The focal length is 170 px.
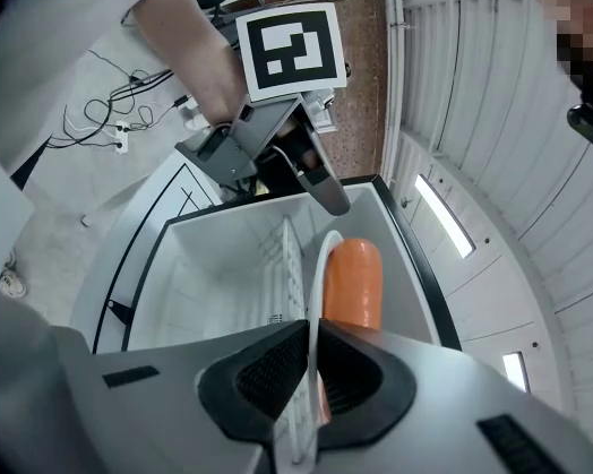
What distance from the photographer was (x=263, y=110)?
107 millimetres

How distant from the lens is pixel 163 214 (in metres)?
0.374

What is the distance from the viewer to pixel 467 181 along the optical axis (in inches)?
50.21

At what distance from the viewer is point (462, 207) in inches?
59.02

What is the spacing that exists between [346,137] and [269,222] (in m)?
2.914

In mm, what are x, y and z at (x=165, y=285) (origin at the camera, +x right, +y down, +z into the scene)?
(-257, 94, 289)

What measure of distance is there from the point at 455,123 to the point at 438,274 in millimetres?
2170

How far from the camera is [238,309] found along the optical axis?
1.312 ft

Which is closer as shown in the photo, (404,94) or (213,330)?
(213,330)

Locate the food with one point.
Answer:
[354, 283]

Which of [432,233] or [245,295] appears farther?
[432,233]

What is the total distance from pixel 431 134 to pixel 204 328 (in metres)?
2.947

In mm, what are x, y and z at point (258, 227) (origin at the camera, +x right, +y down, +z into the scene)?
(-74, -18, 331)

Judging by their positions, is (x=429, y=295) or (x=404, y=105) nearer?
(x=429, y=295)

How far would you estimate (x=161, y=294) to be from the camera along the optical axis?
0.898ft

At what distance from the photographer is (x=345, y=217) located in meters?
0.316

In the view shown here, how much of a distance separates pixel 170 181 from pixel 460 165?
2.506 m

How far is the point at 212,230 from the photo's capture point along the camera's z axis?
0.331 metres
